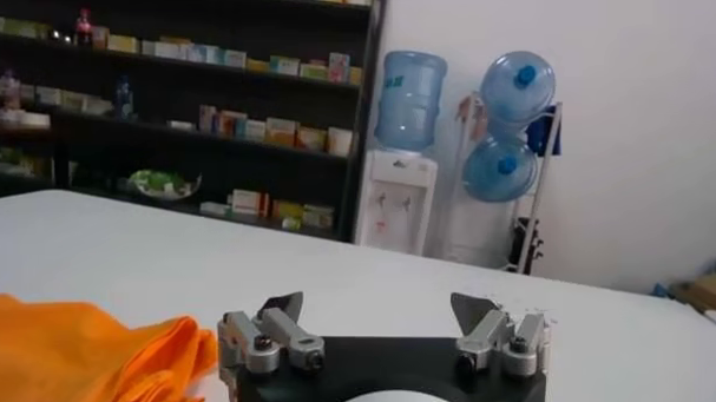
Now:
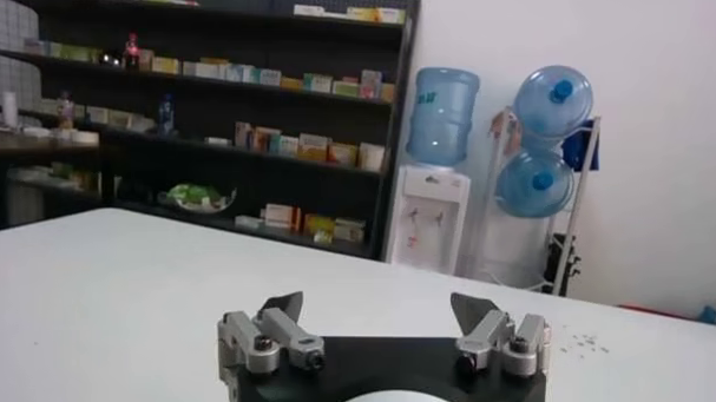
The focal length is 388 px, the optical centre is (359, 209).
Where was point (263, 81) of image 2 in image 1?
[228, 63]
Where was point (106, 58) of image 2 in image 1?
[56, 34]
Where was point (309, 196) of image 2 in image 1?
[277, 181]
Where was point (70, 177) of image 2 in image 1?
[20, 163]
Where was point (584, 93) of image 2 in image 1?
[546, 79]
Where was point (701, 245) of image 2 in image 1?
[653, 227]
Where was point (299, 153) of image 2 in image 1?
[266, 138]
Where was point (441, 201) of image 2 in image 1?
[409, 185]
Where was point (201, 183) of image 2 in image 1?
[163, 169]
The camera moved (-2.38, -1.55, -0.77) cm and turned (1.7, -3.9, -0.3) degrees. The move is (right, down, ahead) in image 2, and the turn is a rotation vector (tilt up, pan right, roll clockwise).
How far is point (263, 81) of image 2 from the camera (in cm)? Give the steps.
Match in image 1: (228, 63)
Lens distortion: small
With the camera's turn undone = (228, 63) rotated by (-1.7, 3.9, 0.3) degrees = (259, 78)
Shift in x = 259 − 263 = -4 px, too small to triangulate
Estimated depth ≈ 186.9 cm
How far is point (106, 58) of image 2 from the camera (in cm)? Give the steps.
Match in image 1: (56, 34)
Lens distortion: small
With the camera's turn undone = (56, 34) rotated by (-1.7, 3.9, 0.3) degrees = (101, 54)
Shift in x = 101 − 106 = -5 px, too small to triangulate
Estimated depth ≈ 201.4 cm
